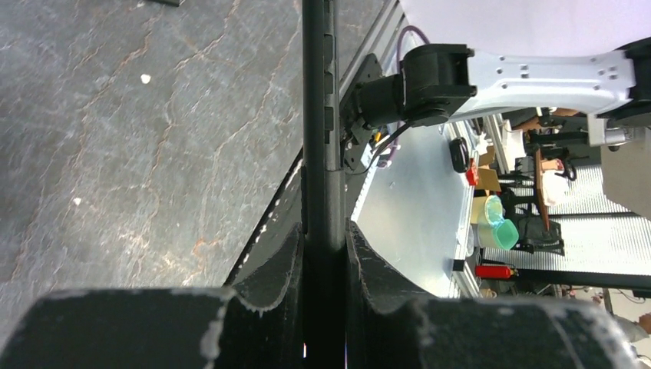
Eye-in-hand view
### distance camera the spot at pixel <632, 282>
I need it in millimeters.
3206 millimeters

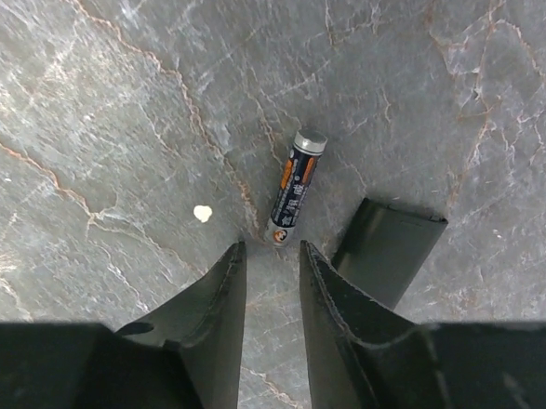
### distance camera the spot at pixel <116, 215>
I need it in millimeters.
135 millimeters

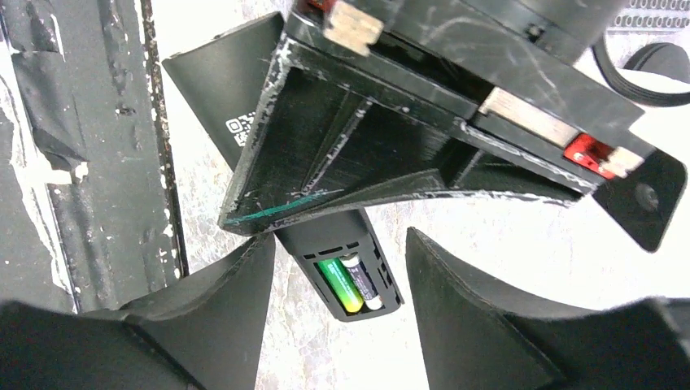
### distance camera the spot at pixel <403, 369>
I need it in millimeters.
366 millimeters

